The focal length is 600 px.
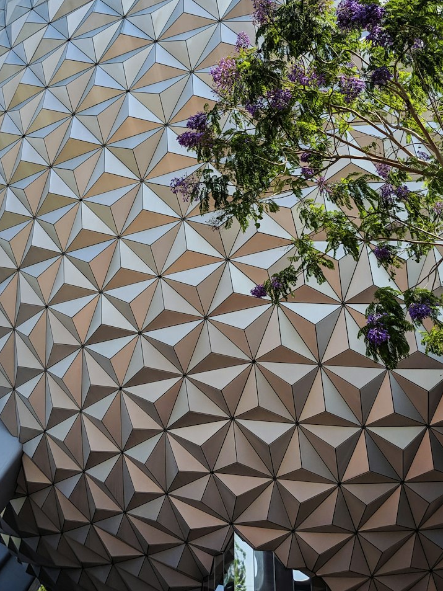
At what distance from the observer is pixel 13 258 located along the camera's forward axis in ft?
45.4

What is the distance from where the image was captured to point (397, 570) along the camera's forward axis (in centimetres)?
1264

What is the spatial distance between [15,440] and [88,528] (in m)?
2.54

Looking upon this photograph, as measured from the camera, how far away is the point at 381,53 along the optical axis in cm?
717

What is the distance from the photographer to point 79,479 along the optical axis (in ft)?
43.7

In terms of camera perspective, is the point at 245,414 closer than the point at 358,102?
No

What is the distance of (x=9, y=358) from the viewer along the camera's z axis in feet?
45.4

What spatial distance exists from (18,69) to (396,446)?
12.6m

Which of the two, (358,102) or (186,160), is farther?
(186,160)

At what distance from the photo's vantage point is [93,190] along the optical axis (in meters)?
13.2

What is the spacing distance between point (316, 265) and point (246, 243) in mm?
4222

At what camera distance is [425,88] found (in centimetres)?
687

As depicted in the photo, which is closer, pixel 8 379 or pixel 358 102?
pixel 358 102

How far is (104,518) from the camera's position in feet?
44.1

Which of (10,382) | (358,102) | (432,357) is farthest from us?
(10,382)

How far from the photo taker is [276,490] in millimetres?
12216

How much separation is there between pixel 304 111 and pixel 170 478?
8.20 meters

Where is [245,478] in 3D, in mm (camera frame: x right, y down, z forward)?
(460, 3608, 12310)

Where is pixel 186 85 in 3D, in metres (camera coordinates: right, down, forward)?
(-0.79, -4.69, 13.17)

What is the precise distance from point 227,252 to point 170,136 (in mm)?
2952

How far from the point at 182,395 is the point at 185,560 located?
381cm

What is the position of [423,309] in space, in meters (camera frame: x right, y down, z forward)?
(2.68, 0.18, 8.13)

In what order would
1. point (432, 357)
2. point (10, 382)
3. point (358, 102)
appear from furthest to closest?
point (10, 382), point (432, 357), point (358, 102)
